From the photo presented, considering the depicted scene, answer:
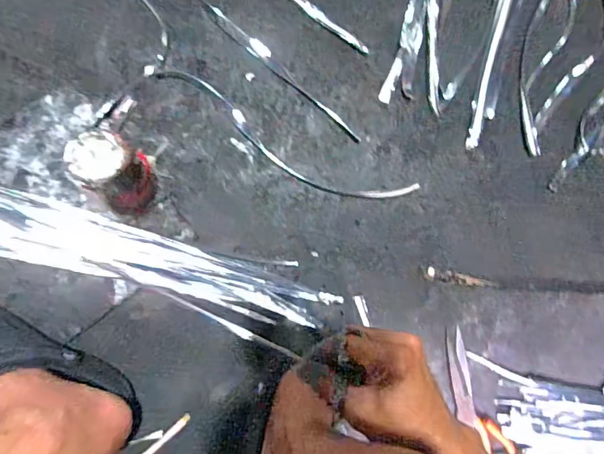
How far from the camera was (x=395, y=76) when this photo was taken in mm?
587

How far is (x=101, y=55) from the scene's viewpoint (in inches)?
21.42

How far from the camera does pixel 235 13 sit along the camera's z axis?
582mm

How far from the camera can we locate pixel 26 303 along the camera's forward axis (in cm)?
54.1

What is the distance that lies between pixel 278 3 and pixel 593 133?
0.488 meters

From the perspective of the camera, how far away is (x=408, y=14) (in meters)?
0.598

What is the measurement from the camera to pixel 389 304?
609 mm

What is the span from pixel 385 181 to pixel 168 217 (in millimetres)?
292

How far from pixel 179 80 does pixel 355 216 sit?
29.5 cm

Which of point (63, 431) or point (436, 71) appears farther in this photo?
point (436, 71)

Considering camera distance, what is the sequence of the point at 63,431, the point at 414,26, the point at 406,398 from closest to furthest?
the point at 406,398 → the point at 63,431 → the point at 414,26

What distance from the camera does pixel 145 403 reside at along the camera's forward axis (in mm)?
573

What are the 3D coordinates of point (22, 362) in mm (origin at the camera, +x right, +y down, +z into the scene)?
(-314, 151, 538)

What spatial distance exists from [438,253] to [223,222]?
0.300 m

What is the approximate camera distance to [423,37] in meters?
0.594

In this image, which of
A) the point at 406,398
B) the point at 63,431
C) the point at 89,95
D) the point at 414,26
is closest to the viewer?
the point at 406,398

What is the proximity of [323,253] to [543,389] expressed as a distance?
14.31 inches

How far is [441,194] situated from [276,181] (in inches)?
9.30

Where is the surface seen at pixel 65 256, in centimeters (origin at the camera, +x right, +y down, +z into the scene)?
(-27.4, 3.2, 54.1)

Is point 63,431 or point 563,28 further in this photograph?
point 563,28

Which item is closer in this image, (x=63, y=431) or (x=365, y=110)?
(x=63, y=431)

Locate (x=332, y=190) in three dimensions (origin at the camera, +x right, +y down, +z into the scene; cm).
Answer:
(4.4, -5.2, 60.1)

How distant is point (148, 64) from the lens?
1.832ft
